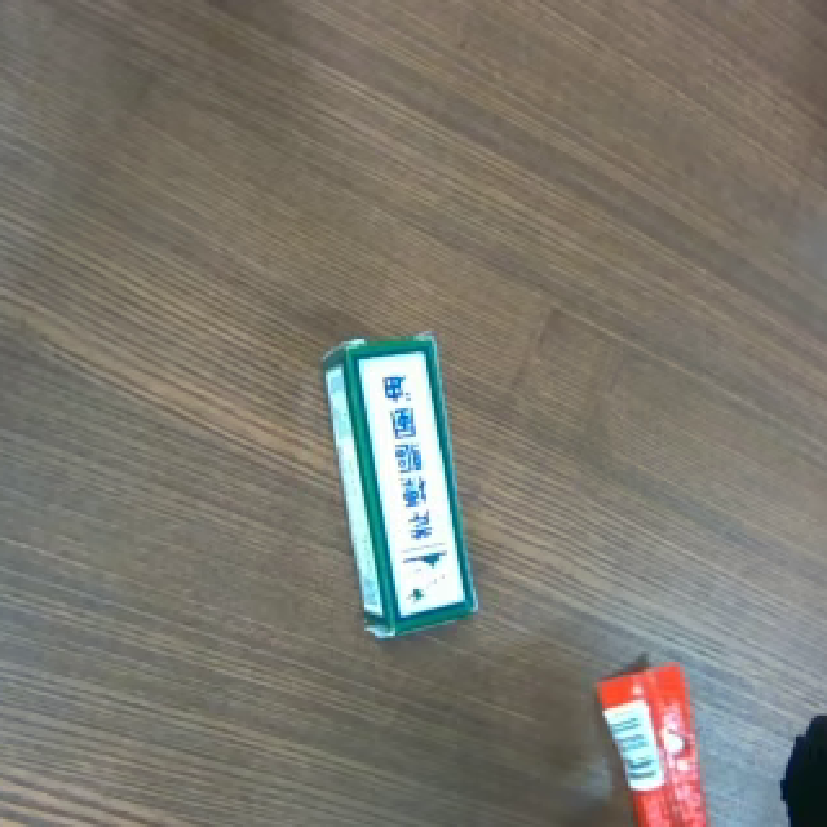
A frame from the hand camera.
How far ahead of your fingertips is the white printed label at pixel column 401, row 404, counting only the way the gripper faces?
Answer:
Around 7 in
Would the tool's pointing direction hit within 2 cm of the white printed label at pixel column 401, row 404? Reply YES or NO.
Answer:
NO
